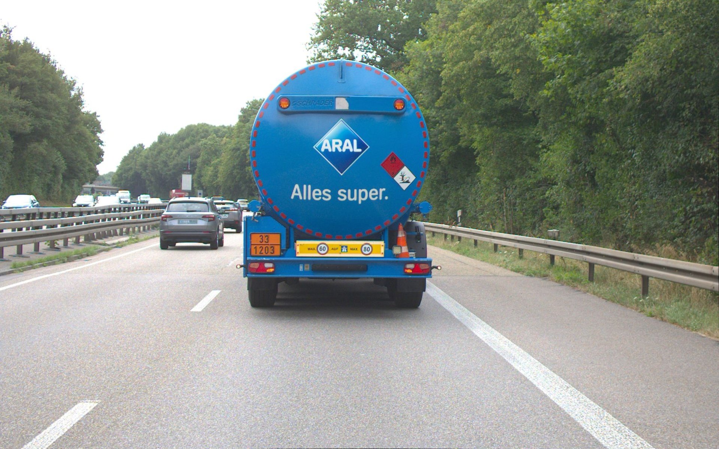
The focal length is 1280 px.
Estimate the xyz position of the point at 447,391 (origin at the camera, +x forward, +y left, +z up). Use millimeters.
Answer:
(10561, -744, -1408)

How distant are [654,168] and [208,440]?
23737 mm

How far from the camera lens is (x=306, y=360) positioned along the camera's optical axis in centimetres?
1263

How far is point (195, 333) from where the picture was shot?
15.0 metres

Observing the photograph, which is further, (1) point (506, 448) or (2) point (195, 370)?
(2) point (195, 370)

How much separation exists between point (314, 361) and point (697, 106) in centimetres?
1668

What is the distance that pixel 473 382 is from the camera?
11.1 m

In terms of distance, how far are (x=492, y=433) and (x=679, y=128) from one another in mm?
20532

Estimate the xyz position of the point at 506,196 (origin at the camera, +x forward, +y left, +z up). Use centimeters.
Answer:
(5349, -623, 95)

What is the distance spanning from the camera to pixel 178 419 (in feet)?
29.6

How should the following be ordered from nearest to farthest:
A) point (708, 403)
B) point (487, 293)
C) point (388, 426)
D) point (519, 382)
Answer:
point (388, 426)
point (708, 403)
point (519, 382)
point (487, 293)

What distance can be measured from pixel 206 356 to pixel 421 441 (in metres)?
4.81

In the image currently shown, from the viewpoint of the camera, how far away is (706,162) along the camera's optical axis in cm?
2700

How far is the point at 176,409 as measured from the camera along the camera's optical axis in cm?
962

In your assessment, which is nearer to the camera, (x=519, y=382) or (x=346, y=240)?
(x=519, y=382)

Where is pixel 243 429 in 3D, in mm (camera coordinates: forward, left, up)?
(8795, 775, -1430)

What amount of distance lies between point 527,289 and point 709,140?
5.96 meters

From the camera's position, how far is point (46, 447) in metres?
7.94

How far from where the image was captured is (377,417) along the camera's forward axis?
9179mm

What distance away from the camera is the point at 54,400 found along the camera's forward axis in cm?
996

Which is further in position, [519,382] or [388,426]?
[519,382]

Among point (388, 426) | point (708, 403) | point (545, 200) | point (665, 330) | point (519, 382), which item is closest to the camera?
point (388, 426)

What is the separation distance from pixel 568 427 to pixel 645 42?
61.2 feet
